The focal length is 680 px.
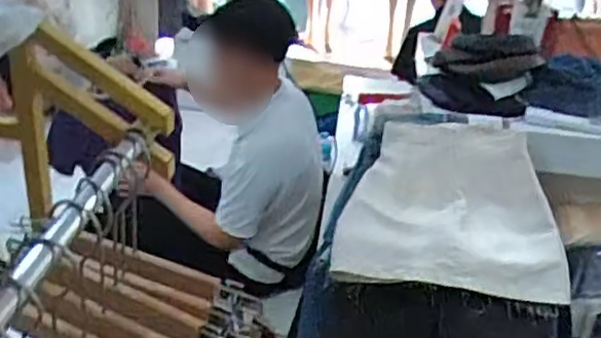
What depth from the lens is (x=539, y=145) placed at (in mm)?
1373

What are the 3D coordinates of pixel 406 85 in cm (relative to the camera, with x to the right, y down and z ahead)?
(34.4, -27.1, 220.1)

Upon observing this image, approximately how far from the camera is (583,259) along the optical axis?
4.665ft

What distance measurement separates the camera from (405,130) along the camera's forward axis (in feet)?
4.48

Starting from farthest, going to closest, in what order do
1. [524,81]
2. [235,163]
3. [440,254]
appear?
[235,163], [524,81], [440,254]

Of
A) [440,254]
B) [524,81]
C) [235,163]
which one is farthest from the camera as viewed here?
[235,163]

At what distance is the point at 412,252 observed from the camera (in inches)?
50.14

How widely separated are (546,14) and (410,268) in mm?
695

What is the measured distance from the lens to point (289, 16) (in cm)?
264.0

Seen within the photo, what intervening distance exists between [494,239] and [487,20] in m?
0.56

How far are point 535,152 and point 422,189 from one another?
25.3 centimetres

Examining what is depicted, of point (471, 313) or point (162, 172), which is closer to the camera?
point (471, 313)

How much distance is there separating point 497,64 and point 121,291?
103.8cm

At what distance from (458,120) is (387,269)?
345 mm

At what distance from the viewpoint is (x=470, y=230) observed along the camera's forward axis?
1309mm

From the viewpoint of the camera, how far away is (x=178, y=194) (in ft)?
5.08

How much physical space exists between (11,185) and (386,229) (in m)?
0.76

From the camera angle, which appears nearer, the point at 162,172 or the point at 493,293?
the point at 493,293

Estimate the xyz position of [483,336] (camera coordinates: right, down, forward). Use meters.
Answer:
(0.359, 0.329, 1.330)

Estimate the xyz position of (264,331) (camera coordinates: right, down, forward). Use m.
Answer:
(-0.088, 0.396, 1.650)

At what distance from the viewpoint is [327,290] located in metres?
1.34

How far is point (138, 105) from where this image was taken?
5.118 feet

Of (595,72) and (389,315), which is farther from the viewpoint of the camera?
(595,72)
